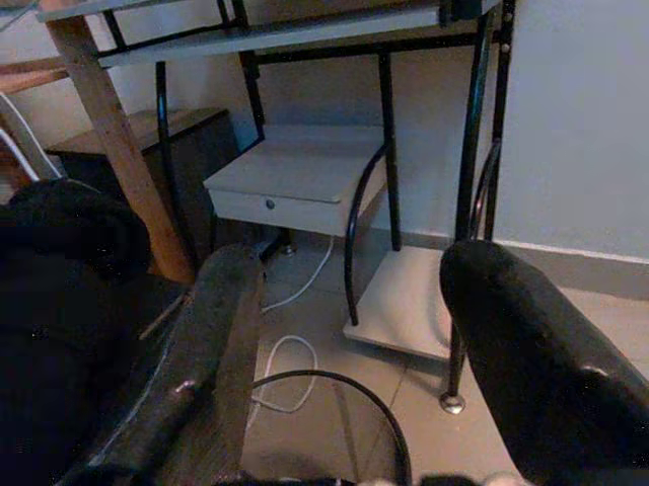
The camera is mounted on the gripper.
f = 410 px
Input: is point column 377, row 365 behind point column 595, row 56 depth-wise
(Y/N)
Output: Y
Input: is point column 491, row 303 behind point column 590, row 171 depth-wise
(Y/N)
Output: N
Input: is point column 165, row 203 behind point column 633, row 404 depth-wise
(Y/N)
Output: Y
Input: how far away is point column 89, row 72 from the camera in this shot
Report lengths in m. Roughly is fine. Digits only.
Output: 0.65
Input: Now find how far point column 590, row 171 is from point column 491, row 303. Report lengths in m. Roughly is fine. Digits only.
Output: 0.87
